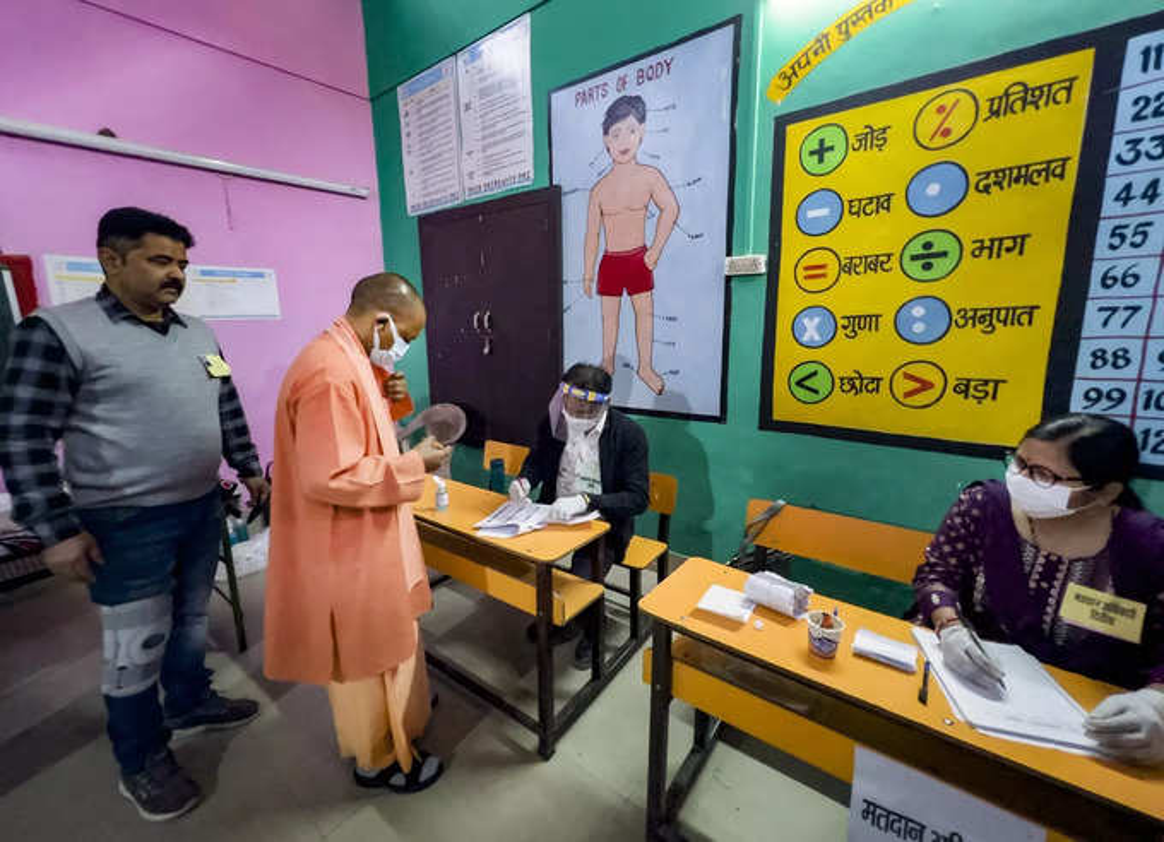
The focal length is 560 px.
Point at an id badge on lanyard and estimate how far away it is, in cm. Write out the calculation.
Pixel: (1103, 613)
Edges: (1063, 599), (1142, 627)
Size in pixels = sqrt((1142 - 1063)^2 + (627 - 599)^2) = 84 px
Physical size ≈ 13.6 cm
Depth = focal length * physical size / size in pixels = 560 * 13.6 / 84 = 90.7 cm
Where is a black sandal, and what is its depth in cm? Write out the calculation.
Pixel: (403, 779)
Edges: (358, 784), (444, 767)
Size in pixels = sqrt((444 - 358)^2 + (784 - 767)^2) = 88 px
Physical size ≈ 20.2 cm
Depth = focal length * physical size / size in pixels = 560 * 20.2 / 88 = 128.5 cm
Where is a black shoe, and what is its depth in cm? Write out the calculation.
Pixel: (214, 716)
Edges: (166, 726), (257, 705)
Size in pixels = sqrt((257 - 166)^2 + (726 - 705)^2) = 93 px
Physical size ≈ 24.4 cm
Depth = focal length * physical size / size in pixels = 560 * 24.4 / 93 = 146.9 cm
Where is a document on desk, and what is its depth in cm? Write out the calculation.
Pixel: (1017, 702)
Edges: (914, 637), (1098, 747)
Size in pixels = sqrt((1098 - 914)^2 + (747 - 637)^2) = 214 px
Physical size ≈ 32.1 cm
Depth = focal length * physical size / size in pixels = 560 * 32.1 / 214 = 84.0 cm
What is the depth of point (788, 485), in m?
1.827
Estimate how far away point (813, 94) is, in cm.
159.8
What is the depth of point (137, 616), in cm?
120.7
